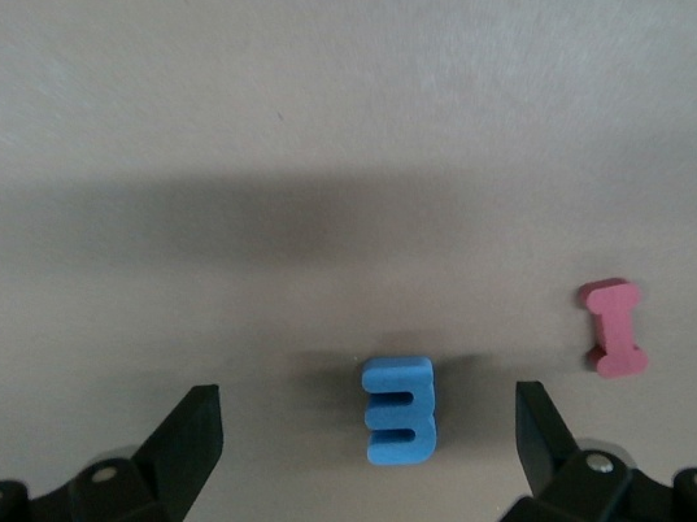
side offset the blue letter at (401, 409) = right: 0.01 m
